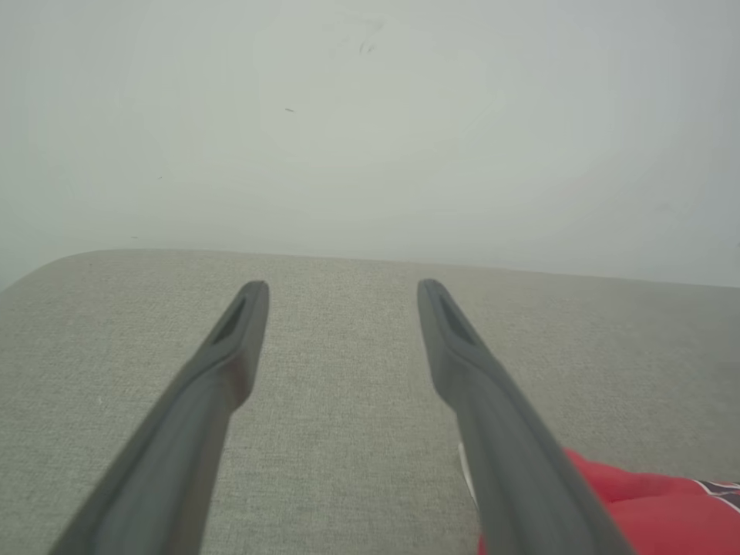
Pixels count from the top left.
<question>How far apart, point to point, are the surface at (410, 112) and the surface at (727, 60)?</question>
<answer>48.0 cm</answer>
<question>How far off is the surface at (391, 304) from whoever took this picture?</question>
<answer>40.3 cm</answer>
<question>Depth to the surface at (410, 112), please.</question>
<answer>56.4 cm</answer>
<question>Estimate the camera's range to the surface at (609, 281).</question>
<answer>50.2 cm</answer>
